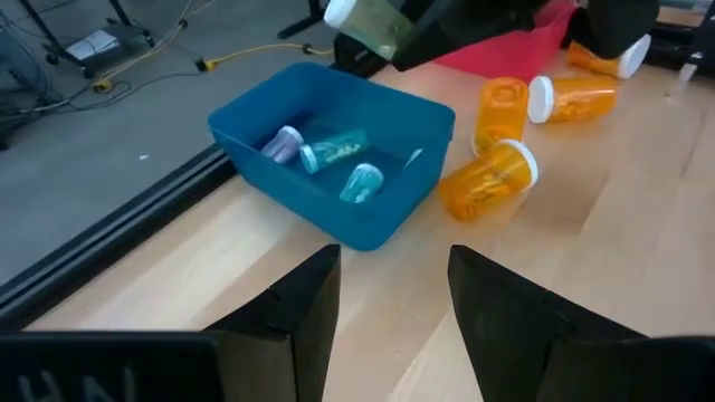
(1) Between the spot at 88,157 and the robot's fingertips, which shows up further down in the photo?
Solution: the robot's fingertips
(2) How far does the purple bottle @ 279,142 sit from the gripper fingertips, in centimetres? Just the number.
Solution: 27.3
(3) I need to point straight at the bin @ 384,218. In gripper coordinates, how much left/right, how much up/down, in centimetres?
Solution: 0.7 to the right / 4.4 down
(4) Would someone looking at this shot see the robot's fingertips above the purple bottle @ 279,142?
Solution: no
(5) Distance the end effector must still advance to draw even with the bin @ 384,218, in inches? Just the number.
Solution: 5.8
